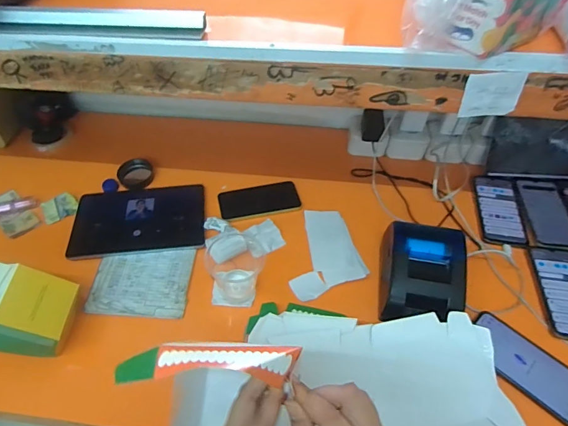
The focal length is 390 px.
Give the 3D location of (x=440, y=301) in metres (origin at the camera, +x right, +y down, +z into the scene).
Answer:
(0.226, 0.131, 0.584)

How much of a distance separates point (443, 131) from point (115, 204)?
681 mm

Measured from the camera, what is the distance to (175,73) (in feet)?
1.593

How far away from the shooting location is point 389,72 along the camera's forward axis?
0.475 m

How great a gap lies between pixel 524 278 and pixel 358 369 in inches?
13.49

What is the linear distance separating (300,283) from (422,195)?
12.85 inches

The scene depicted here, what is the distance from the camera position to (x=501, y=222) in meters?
0.768

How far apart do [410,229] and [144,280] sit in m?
0.445

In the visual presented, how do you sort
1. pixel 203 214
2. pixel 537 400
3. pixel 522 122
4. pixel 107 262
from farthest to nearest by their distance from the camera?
1. pixel 522 122
2. pixel 203 214
3. pixel 107 262
4. pixel 537 400

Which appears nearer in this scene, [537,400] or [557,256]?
[537,400]

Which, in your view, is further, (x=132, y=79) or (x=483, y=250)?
(x=483, y=250)

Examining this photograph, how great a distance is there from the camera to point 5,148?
32.33 inches

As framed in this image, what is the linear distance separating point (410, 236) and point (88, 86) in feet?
1.697

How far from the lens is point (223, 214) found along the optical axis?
2.419 feet

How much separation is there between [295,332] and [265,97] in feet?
1.062

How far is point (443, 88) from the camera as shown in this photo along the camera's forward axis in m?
0.486

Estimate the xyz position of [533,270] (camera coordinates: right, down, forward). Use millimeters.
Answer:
(415, 100, 693)

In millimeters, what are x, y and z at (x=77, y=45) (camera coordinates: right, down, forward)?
(-252, -202, 465)

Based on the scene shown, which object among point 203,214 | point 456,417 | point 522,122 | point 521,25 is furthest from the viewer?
point 522,122

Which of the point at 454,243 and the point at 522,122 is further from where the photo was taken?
the point at 522,122

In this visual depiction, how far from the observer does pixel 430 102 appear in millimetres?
496

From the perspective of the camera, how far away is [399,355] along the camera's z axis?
1.801ft

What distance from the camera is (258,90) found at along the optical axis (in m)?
0.498
